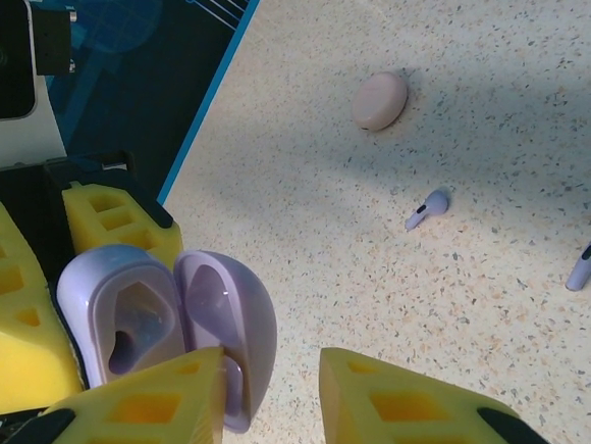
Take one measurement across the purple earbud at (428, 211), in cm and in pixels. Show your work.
Real size ≈ 3.2 cm
Edges: (411, 229), (447, 194)
Size in pixels = √((447 − 411)² + (229 − 194)²) = 50 px
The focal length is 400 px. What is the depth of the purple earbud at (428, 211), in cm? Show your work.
Depth = focal length × real size ÷ size in pixels = 400 × 3.2 ÷ 50 = 25.6 cm
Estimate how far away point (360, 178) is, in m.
0.329
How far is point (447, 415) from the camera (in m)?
0.061
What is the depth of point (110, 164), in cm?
15.9
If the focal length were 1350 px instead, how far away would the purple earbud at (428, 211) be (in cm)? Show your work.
Depth = focal length × real size ÷ size in pixels = 1350 × 3.2 ÷ 50 = 86.4 cm
